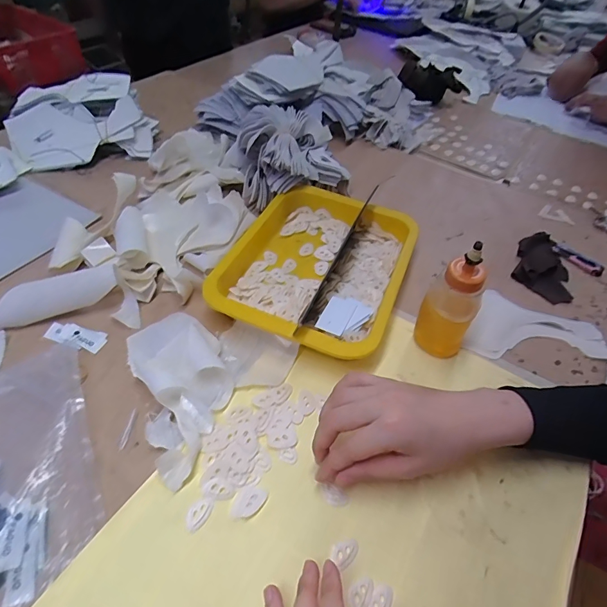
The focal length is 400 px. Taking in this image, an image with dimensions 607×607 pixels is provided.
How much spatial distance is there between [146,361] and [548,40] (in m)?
1.768

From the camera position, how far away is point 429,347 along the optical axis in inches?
16.68

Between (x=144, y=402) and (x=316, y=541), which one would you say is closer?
(x=316, y=541)

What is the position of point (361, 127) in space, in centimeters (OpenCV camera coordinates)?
(11.0, -33.3, 75.9)

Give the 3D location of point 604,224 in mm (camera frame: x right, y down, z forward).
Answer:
(448, -117, 597)

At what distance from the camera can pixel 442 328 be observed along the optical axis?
397mm

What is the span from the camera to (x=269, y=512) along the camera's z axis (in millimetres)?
329

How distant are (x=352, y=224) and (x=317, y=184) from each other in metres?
0.085

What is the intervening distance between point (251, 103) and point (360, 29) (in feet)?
2.801

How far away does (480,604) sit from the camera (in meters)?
0.293

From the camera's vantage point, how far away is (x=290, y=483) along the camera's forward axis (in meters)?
0.343

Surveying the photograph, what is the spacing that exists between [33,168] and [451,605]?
29.57 inches

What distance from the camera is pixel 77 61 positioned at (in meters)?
1.858

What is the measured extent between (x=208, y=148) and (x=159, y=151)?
8.3cm

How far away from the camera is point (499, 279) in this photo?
51.7 centimetres

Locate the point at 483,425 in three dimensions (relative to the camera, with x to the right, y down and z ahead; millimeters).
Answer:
(143, 97, 319)

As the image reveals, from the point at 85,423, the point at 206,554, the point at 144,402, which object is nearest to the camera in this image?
the point at 206,554

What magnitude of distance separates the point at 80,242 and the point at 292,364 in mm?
305

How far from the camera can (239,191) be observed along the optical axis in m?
0.582

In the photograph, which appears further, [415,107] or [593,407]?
[415,107]

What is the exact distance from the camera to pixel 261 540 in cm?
31.6

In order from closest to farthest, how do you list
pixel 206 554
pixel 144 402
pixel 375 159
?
1. pixel 206 554
2. pixel 144 402
3. pixel 375 159

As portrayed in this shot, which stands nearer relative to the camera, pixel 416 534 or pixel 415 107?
pixel 416 534
